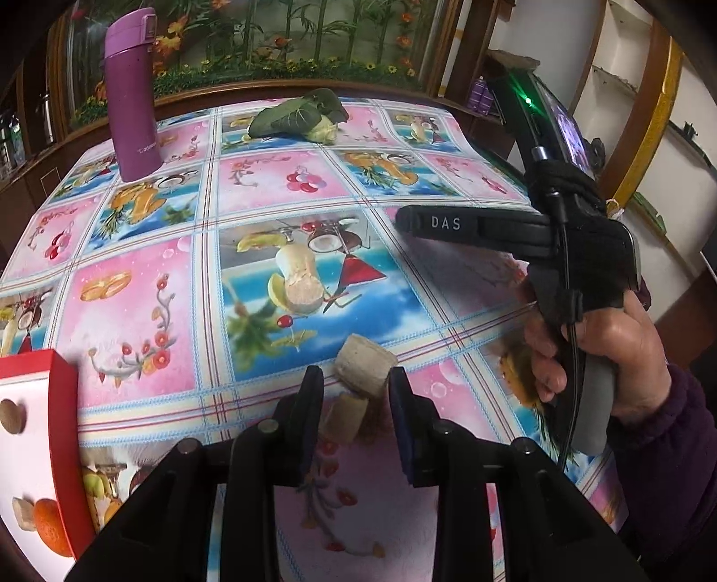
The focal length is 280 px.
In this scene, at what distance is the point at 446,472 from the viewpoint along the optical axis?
59 millimetres

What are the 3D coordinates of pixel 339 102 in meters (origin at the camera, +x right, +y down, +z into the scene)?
(-0.024, -0.281, 0.314)

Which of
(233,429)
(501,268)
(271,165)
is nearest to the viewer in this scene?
(233,429)

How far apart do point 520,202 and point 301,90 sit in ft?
3.33

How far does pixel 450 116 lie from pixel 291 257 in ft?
1.74

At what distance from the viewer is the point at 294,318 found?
0.522 ft

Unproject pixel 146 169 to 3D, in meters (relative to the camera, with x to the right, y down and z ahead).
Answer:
(-0.258, -0.165, 0.237)

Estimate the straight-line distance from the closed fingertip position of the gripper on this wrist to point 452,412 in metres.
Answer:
0.06

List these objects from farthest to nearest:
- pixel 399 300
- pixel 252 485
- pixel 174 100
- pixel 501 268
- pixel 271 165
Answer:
pixel 174 100
pixel 271 165
pixel 501 268
pixel 399 300
pixel 252 485

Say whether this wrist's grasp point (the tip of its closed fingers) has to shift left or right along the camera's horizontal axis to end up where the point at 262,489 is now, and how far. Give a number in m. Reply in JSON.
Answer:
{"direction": "left", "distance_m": 0.021}

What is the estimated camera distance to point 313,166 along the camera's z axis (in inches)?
11.16

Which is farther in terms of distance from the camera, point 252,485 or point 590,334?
point 590,334

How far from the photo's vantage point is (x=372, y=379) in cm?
12.0

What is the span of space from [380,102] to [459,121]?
3.285ft

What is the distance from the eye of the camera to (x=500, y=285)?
0.21m

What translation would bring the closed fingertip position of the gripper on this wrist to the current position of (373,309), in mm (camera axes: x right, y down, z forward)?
(11, -30, 42)

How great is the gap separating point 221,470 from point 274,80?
126.5 cm

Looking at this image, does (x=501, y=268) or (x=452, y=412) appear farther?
(x=501, y=268)

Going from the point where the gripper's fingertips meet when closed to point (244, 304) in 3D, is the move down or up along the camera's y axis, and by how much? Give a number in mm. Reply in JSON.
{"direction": "up", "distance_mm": 34}

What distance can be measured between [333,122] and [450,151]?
224 mm

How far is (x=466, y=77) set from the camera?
3.373 feet

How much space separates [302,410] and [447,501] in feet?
0.18

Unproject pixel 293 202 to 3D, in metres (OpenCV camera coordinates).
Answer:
(-0.056, -0.090, 0.232)

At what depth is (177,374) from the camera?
12.3 centimetres

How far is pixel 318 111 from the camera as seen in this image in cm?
30.5

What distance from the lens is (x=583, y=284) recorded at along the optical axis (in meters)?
0.09
